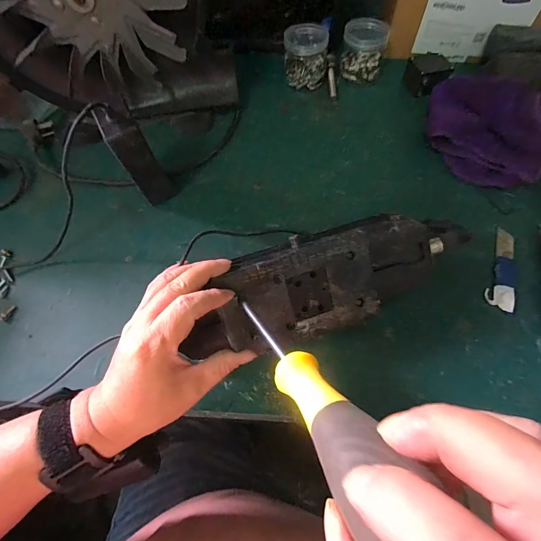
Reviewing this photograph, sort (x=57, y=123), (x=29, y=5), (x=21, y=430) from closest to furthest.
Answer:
(x=21, y=430) < (x=29, y=5) < (x=57, y=123)

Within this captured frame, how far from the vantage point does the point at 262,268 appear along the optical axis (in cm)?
26.4

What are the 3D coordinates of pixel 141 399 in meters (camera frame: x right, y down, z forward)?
(-0.087, 0.087, 0.219)

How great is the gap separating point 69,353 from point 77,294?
0.06m

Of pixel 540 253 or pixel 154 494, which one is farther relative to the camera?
pixel 154 494

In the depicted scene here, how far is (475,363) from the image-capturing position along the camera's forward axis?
0.996 feet

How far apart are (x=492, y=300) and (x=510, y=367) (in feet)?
0.22

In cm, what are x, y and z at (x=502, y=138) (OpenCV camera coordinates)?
(27.3, -15.5, 38.5)

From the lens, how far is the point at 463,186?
0.40 meters

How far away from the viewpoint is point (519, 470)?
7.7cm

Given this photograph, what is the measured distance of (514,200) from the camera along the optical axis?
383 mm

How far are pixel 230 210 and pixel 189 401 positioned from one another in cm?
23.1

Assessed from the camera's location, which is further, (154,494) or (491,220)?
(154,494)

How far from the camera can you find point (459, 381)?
29.6cm

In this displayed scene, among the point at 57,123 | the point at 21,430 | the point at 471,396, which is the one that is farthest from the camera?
the point at 57,123

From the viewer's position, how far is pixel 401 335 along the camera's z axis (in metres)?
0.31

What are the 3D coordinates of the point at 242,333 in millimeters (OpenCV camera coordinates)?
(-22, 49, 256)

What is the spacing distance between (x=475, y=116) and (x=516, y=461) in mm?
440

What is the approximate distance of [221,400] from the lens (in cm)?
29.9

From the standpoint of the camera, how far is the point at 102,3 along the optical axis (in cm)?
35.1

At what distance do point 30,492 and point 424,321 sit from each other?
0.35m

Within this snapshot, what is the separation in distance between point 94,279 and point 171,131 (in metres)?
0.23
